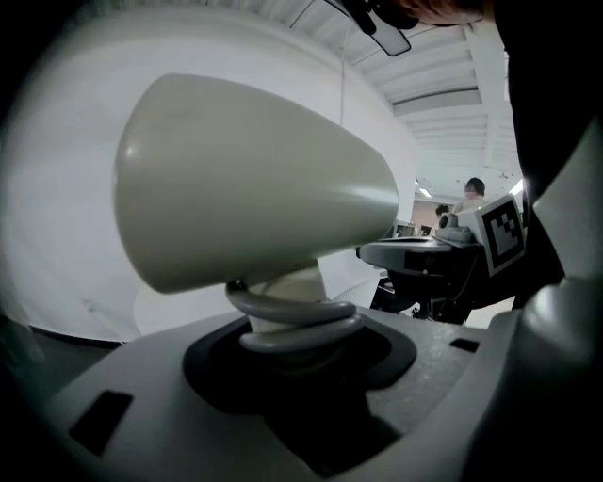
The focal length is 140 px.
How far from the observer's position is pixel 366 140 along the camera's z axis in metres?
1.063

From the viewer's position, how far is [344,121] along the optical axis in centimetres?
88.0
